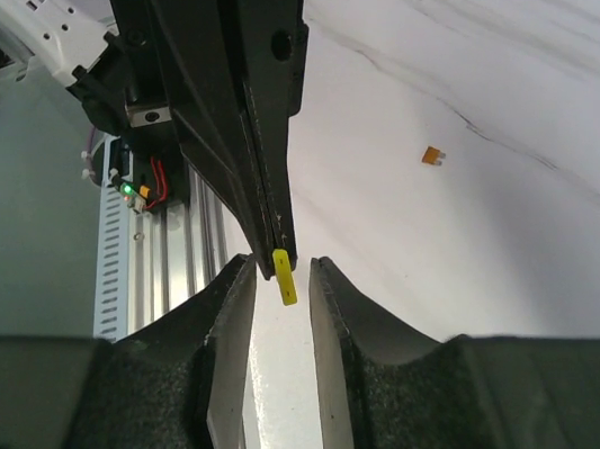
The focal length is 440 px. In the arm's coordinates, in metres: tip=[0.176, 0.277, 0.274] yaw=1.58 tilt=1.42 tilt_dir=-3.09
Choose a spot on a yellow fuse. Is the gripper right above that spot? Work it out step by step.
Yellow fuse: pixel (283, 269)
Spot straight below the gripper: (282, 277)
Gap right in the image ≈ 0.000 m
Gap up in the image ≈ 0.004 m
Image right, in the arm's axes = (cos(yaw), sin(yaw)) = (cos(1.58), sin(1.58)) = (-0.009, 1.000)
Image up, in the arm's axes = (-sin(yaw), cos(yaw)) = (-1.000, -0.009)
Move = gap right × image right + gap up × image up = 0.000 × (-0.009, 1.000) + 0.004 × (-1.000, -0.009) = (-0.004, 0.000) m
New position = tip + move = (0.176, 0.277) + (-0.004, 0.000) = (0.172, 0.277) m
Length of the move = √((-0.004)² + 0.000²) = 0.004 m
Lined up (within 0.02 m)? 0.004 < 0.02, so yes
